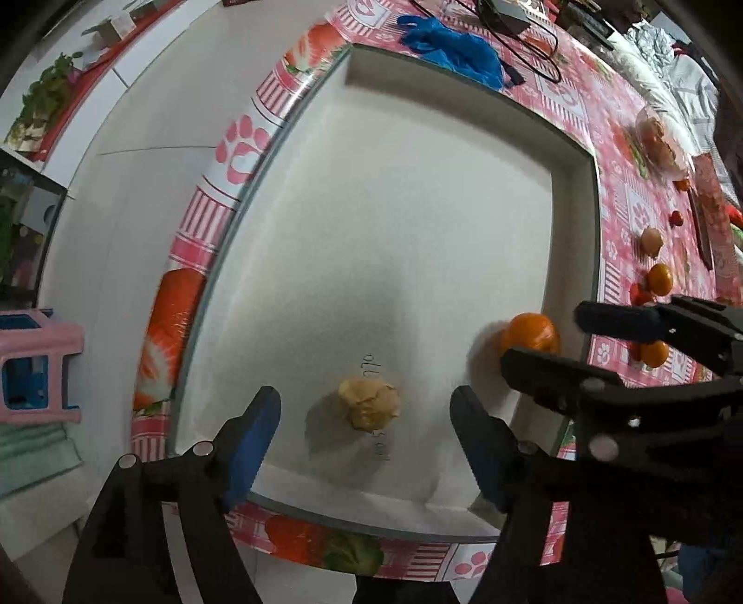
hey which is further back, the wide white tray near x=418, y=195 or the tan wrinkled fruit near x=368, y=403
The farther one is the wide white tray.
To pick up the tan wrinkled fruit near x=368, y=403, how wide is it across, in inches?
I'd estimate 1.0 inches.
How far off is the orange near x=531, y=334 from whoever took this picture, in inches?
The depth is 5.3 inches.
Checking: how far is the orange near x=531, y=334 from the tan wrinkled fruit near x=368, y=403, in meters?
Somewhere around 0.094 meters.
